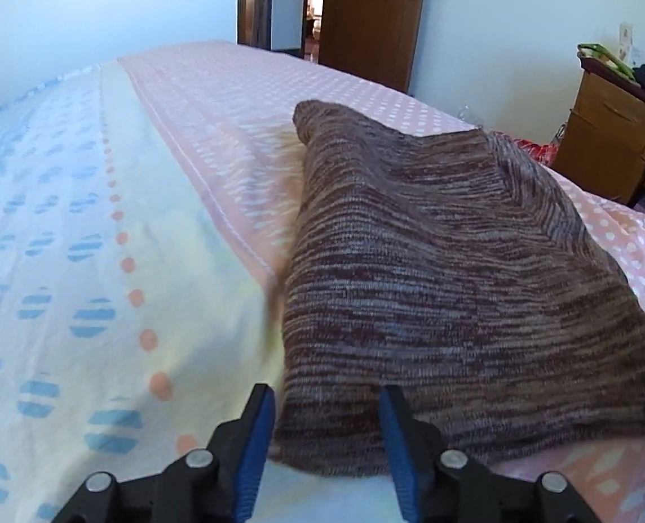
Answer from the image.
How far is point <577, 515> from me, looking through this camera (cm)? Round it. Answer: 4 cm.
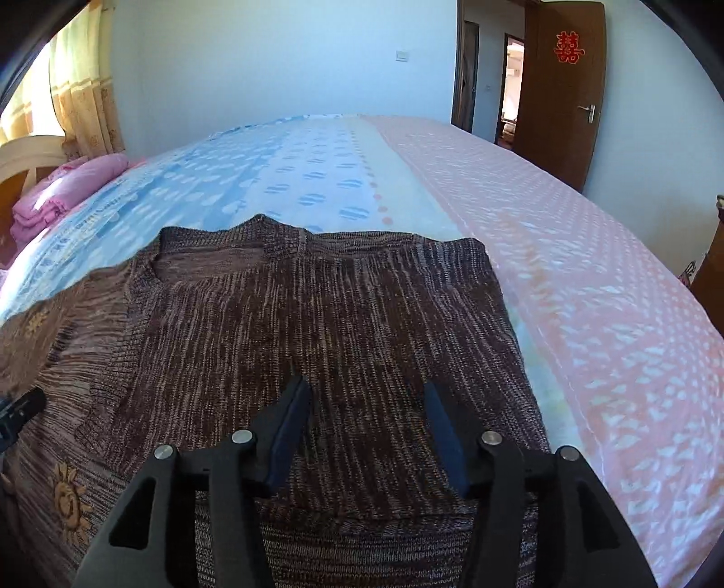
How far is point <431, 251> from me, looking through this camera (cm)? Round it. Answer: 18 cm.
